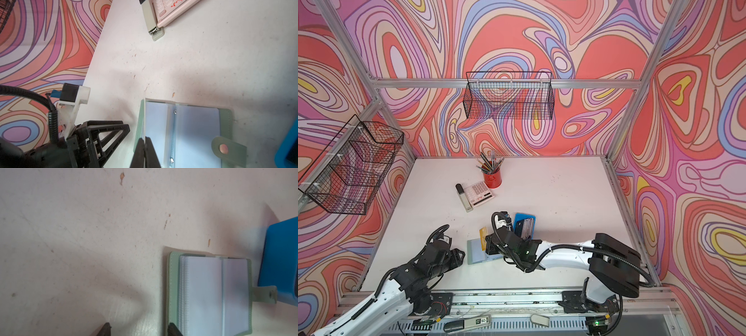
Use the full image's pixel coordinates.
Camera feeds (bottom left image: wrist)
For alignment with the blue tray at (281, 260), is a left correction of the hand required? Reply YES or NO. NO
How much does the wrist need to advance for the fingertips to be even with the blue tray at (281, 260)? About 4.1 inches
